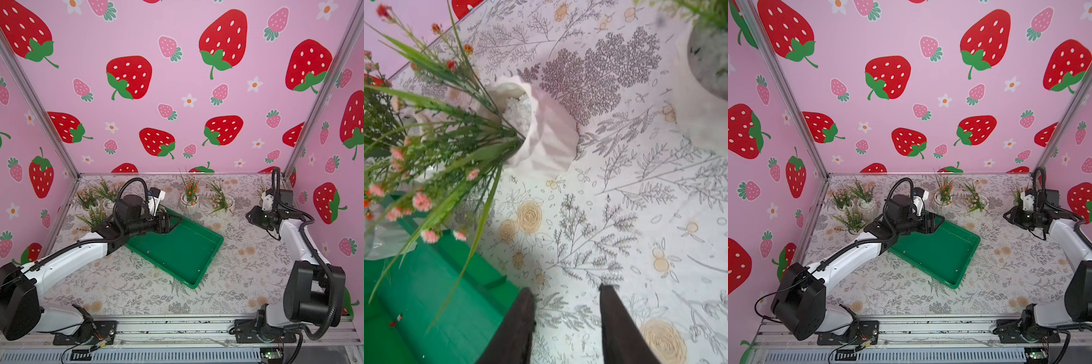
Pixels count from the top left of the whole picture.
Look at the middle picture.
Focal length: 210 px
Of point (670, 176) and the boxed pot near (378, 238), is the latter farther from the camera? (yes/no)
=> Yes.
closer to camera: point (448, 180) or point (723, 14)?
=> Looks like point (723, 14).
Point (519, 63) vs point (643, 190): how much deeper into the scene is the first?
=> My estimate is 104 millimeters.
Give me the depth of point (698, 244).
=> Maybe 174 millimeters.
Guess how far point (548, 149) is from the lens.
=> Close to 203 millimeters.
How far off is the boxed pot near (378, 238) from point (448, 180)?
=> My estimate is 280 millimeters.
